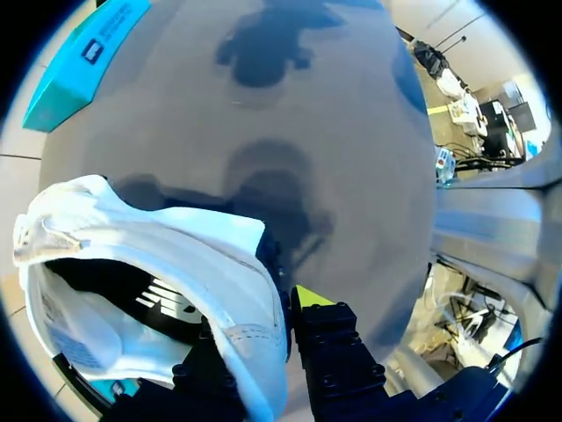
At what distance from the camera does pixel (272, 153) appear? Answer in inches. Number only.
8.0
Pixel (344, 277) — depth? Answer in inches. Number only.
8.7
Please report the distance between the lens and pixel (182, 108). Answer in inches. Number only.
7.4
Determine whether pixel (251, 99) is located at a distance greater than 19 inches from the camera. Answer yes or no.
No
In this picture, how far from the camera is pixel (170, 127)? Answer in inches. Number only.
7.5
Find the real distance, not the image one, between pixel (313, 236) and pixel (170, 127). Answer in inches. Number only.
8.9
